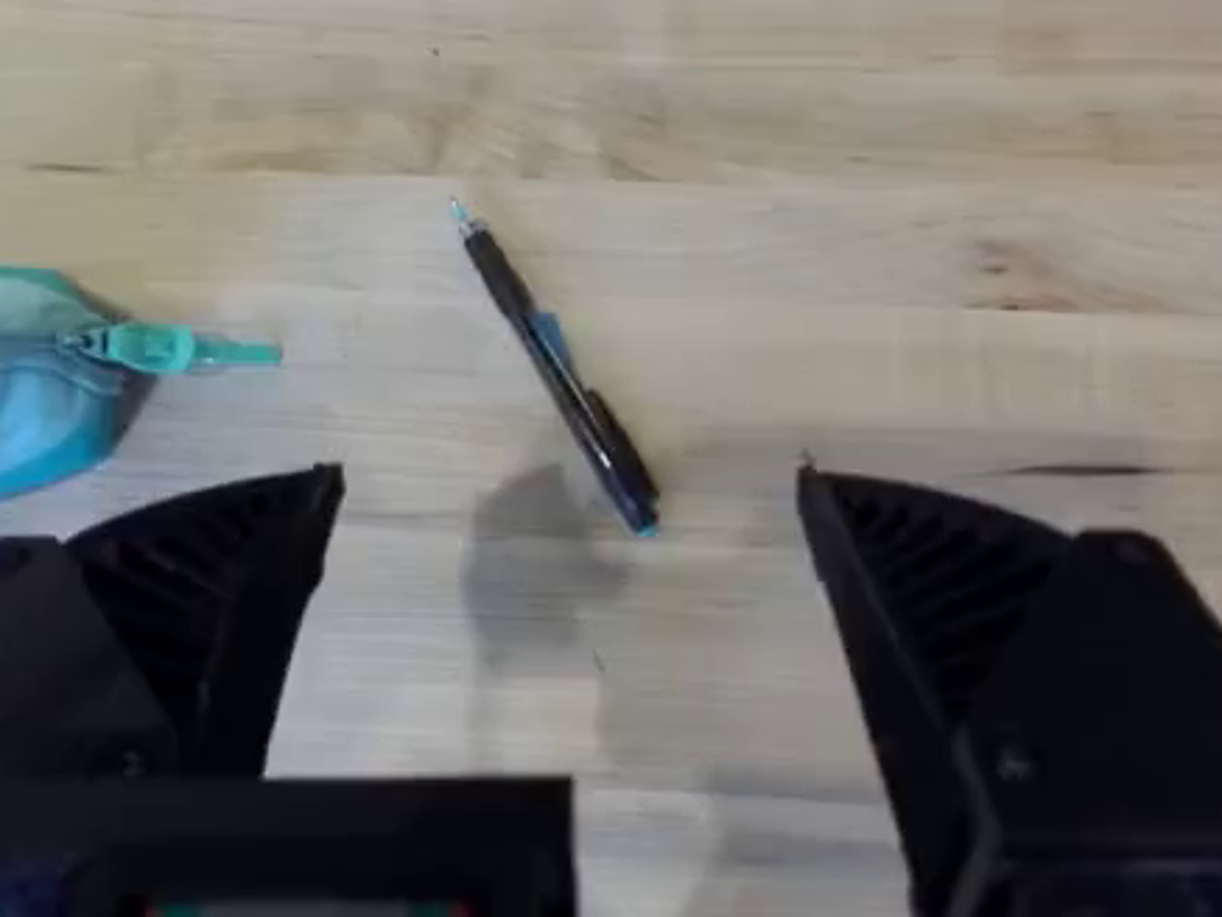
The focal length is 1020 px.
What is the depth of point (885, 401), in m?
0.38
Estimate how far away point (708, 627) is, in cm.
37.4
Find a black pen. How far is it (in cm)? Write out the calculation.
Pixel: (599, 437)
Endpoints: (463, 208), (656, 530)
Size in pixels = sqrt((656 - 463)^2 + (530 - 208)^2) = 375 px
Actual size ≈ 14.3 cm
Distance = focal length * actual size / size in pixels = 1020 * 14.3 / 375 = 38.9 cm
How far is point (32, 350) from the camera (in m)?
0.34
